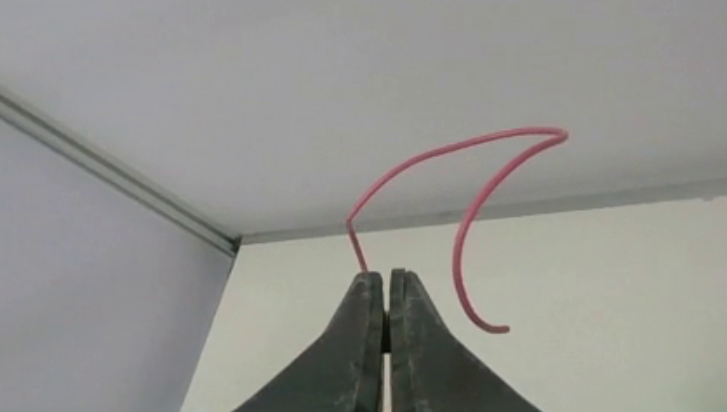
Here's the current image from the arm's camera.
Operator: Pixel (39,374) is how far from pixel (49,357)? [cm]
Robot: 2.4 centimetres
Operator: the camera and pixel (63,393) less than 200 centimetres apart? (yes/no)
Robot: yes
Operator: Is pixel (493,169) further away from the camera than pixel (39,374)? (yes/no)
Robot: no
Operator: Can you tell how far pixel (49,357) is from the camera? [cm]
Robot: 98.0 centimetres
